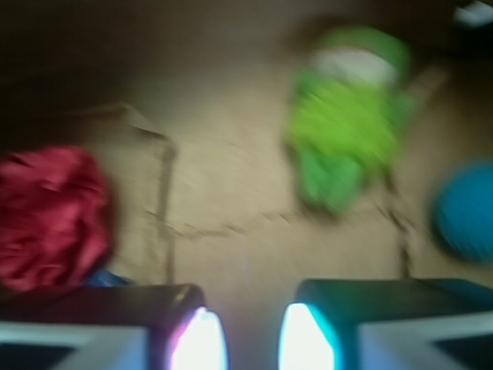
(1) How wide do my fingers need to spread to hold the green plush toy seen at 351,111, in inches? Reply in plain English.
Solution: Side to side, the width of the green plush toy seen at 351,111 is about 1.7 inches.
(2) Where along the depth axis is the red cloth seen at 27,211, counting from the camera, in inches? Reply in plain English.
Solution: The estimated depth of the red cloth seen at 27,211 from the camera is 3.9 inches.
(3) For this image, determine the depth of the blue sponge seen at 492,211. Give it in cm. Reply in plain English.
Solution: The blue sponge seen at 492,211 lies at roughly 11.3 centimeters from the camera.
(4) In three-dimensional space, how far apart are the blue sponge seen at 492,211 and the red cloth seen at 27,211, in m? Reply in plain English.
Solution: Measured in 3D, the distance from the blue sponge seen at 492,211 to the red cloth seen at 27,211 is 0.167 meters.
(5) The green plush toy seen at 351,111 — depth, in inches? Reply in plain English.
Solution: Along the camera's viewing axis, the green plush toy seen at 351,111 is 4.6 inches out.
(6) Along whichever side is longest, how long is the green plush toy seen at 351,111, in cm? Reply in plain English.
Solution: The real-world length of the green plush toy seen at 351,111 comes to approximately 7.4 centimeters.
